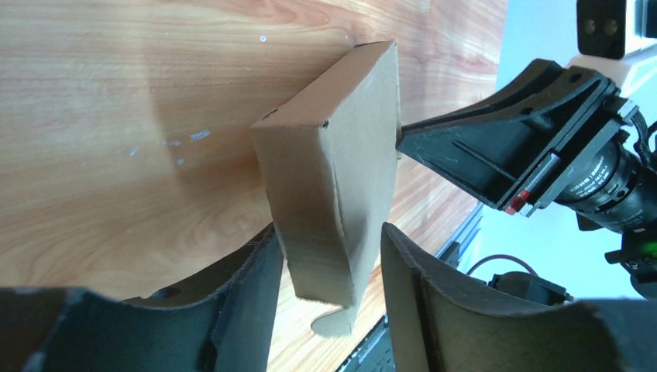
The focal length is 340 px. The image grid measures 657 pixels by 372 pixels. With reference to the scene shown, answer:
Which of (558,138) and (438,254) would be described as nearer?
(558,138)

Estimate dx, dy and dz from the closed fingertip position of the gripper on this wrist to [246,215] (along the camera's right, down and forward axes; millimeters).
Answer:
(-42, -4, 15)

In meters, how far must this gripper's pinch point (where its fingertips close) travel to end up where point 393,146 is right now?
0.085

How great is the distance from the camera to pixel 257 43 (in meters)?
0.150

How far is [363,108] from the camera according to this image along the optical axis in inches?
5.54

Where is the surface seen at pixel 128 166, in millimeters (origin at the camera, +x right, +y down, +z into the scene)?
(-71, -8, 115)

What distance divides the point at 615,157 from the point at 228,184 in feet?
0.813

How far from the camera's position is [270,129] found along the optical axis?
10.2cm

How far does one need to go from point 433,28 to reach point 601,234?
53.1 centimetres

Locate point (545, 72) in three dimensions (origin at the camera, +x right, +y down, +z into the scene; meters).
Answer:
(0.143, -0.079, 0.225)

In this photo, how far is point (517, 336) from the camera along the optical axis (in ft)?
0.147

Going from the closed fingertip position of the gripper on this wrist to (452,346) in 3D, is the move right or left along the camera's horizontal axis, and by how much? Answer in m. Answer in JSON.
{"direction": "right", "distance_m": 0.023}

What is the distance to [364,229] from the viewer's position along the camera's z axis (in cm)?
14.3

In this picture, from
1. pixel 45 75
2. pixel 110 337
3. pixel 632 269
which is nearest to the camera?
pixel 110 337

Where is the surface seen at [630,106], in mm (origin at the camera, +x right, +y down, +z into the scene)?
(167, -47, 187)

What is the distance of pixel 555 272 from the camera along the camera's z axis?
2.134ft

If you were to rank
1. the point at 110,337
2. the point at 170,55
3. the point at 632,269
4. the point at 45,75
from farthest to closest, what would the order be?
the point at 632,269 → the point at 170,55 → the point at 45,75 → the point at 110,337

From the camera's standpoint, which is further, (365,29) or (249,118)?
(365,29)

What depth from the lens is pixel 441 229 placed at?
468mm

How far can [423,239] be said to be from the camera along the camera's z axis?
409 millimetres

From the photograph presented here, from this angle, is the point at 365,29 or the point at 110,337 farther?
the point at 365,29

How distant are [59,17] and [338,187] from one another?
0.093m

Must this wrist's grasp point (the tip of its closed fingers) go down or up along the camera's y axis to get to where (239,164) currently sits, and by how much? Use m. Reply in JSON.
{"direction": "up", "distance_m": 0.029}

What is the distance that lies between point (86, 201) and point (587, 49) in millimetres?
298

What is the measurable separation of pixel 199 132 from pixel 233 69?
1.23 inches

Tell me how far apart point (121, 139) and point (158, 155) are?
0.046ft

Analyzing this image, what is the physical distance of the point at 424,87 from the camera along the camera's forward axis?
0.319 meters
